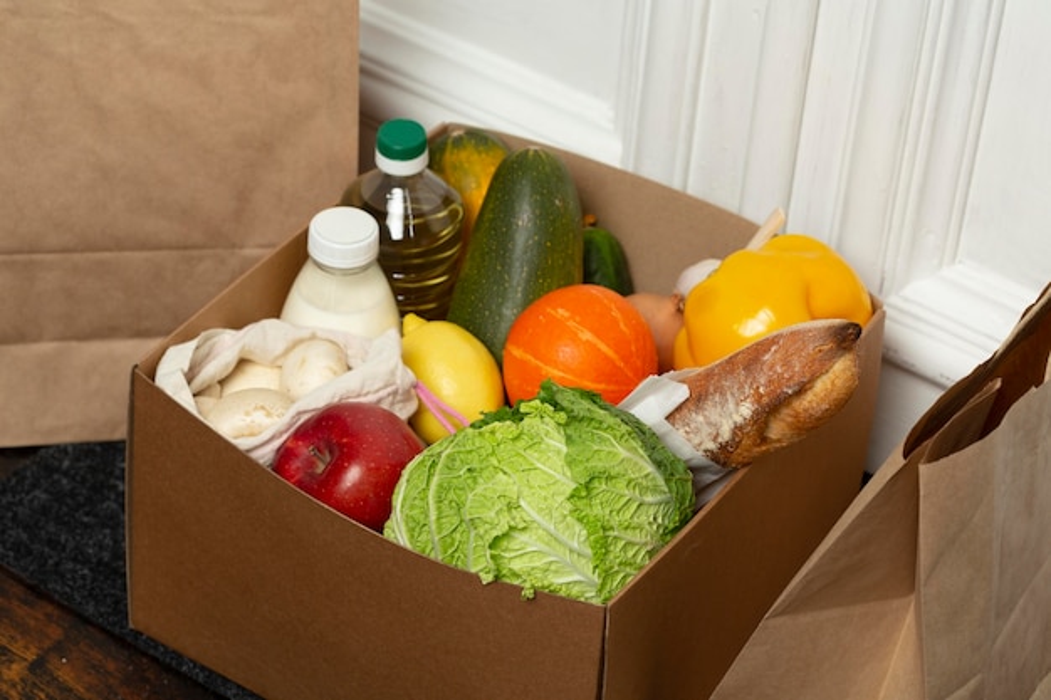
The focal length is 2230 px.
[request] Which of the orange pumpkin located at (578, 344) and the yellow bell pepper located at (768, 297) is the physically bigger object?
[reply] The yellow bell pepper
[request] The bottle of oil located at (412, 219) — how wide is it in reality? I need it in metres.
[reply] 0.08m
[request] Quick check: width of the baguette located at (769, 391)? I need it in metres.
[reply] 0.06m
[request] Tell me how far into the scene the orange pumpkin located at (578, 344) sits, measured from the camera. I need it in metres.
[reply] 1.34m
[request] Which of the napa cabbage located at (546, 496) or the bottle of oil located at (412, 219) is the shorter distance from the camera?
[reply] The napa cabbage
[request] What distance is the yellow bell pepper located at (768, 297) from the camera at? I need it in metres.
[reply] 1.34m
